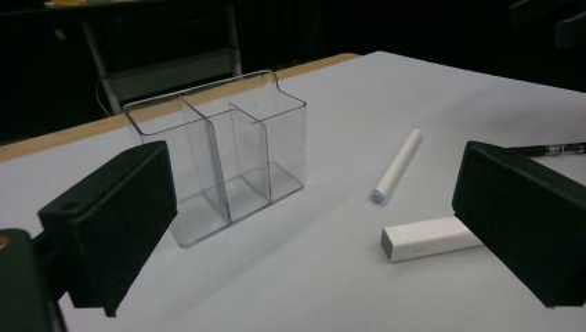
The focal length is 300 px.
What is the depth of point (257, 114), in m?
0.291
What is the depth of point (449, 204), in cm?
27.2
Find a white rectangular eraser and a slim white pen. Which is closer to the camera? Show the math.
White rectangular eraser: at (440, 235), depth: about 21.5 cm
Slim white pen: at (391, 174), depth: about 29.2 cm
Compare the depths: 21.5 < 29.2
Closer to the camera: white rectangular eraser
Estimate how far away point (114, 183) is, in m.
0.066
